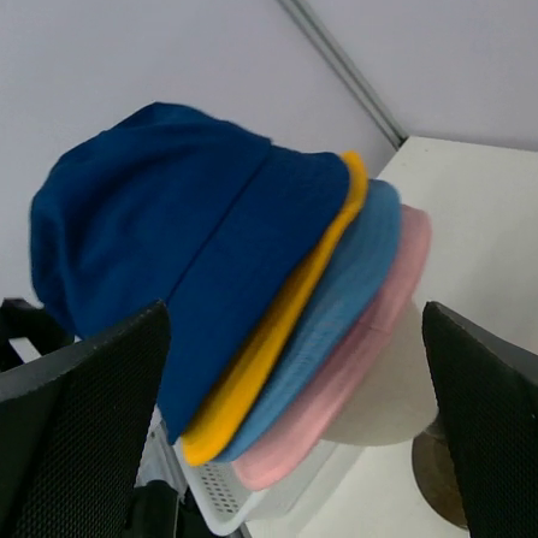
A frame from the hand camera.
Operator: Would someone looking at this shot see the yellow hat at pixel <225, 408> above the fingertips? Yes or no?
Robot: No.
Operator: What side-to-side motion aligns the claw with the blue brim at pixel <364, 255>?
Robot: About 33 mm right, I think.
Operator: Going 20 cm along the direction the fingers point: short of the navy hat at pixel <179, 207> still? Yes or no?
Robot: No
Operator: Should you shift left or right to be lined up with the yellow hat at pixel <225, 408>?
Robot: Left, that's it.
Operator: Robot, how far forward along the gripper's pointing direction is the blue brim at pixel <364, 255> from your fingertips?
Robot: Around 68 mm to go.
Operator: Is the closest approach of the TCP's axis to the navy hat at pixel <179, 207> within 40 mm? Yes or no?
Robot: No
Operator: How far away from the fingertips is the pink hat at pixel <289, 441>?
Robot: About 123 mm from the pink hat at pixel <289, 441>.
